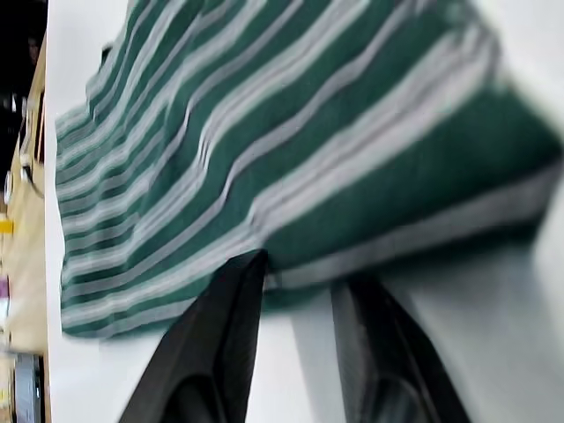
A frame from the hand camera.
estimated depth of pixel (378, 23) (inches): 3
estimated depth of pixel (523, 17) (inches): 3
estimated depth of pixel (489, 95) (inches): 3
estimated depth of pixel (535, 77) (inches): 3
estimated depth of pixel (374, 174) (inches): 3
